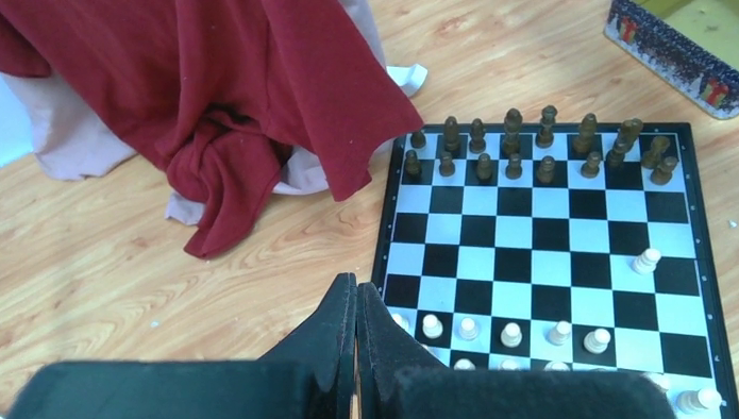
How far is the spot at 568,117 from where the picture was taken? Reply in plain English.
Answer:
The depth is 48.7 cm.
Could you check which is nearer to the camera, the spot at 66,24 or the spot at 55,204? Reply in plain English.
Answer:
Looks like the spot at 66,24.
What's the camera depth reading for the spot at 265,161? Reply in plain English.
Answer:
Somewhere near 45.9 cm.
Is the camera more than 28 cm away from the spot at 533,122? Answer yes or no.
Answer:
yes
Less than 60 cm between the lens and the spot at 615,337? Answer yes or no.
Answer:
yes
